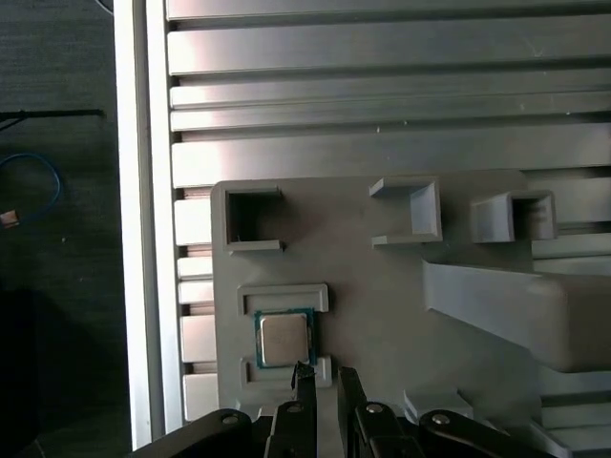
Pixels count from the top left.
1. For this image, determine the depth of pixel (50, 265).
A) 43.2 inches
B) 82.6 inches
A
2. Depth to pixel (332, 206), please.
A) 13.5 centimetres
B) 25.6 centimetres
B
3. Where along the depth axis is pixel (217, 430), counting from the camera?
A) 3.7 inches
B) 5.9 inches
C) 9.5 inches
A
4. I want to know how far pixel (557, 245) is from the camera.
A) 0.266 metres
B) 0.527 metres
A
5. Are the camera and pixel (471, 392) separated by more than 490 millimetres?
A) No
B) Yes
A
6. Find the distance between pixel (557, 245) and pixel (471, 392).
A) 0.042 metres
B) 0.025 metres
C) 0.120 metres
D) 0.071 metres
C
